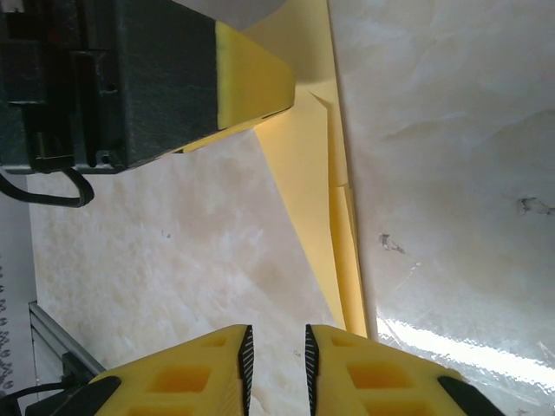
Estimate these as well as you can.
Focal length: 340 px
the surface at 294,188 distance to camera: 7.0 inches
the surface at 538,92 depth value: 4.2 inches
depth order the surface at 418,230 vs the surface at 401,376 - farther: the surface at 418,230
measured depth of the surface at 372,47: 5.6 inches
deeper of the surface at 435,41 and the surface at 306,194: the surface at 306,194
